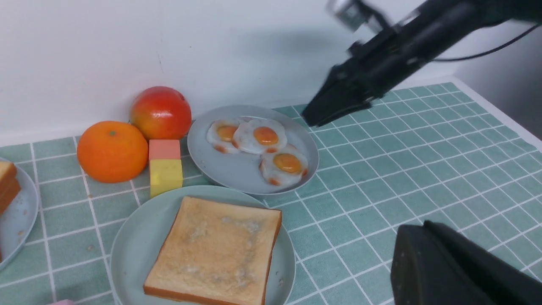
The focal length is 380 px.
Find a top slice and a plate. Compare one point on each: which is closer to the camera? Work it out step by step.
Top slice: at (211, 266), depth ≈ 36.3 cm
Plate: at (144, 231), depth ≈ 41.0 cm
Compare the depths: 36.3 < 41.0
Closer to the camera: top slice
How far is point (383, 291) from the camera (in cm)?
42.5
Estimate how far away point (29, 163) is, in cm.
45.2
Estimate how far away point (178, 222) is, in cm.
38.9
